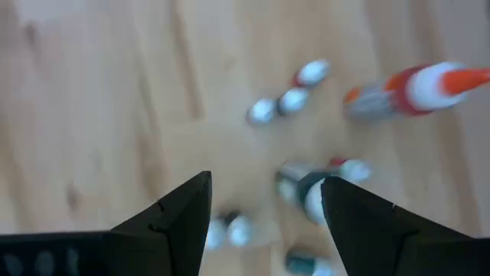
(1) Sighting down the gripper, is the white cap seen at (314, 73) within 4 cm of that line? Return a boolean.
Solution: false
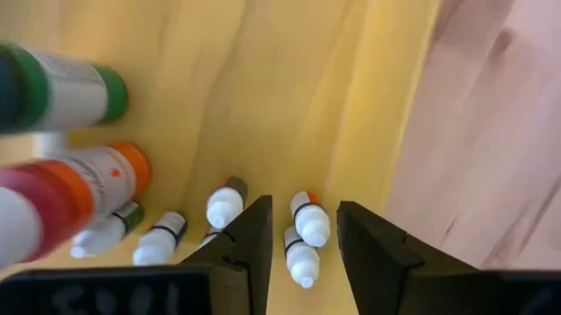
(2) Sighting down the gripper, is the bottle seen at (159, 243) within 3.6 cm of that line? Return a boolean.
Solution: false
